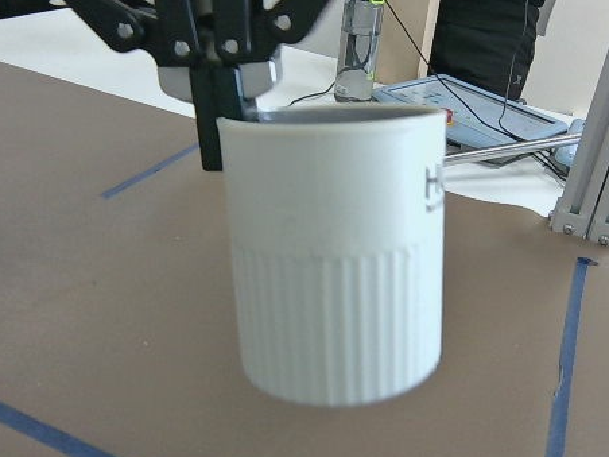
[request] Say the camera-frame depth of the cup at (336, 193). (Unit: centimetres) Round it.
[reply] 18
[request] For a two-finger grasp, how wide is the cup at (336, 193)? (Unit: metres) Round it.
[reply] 0.07
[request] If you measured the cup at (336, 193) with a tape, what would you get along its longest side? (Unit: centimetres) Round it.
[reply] 10
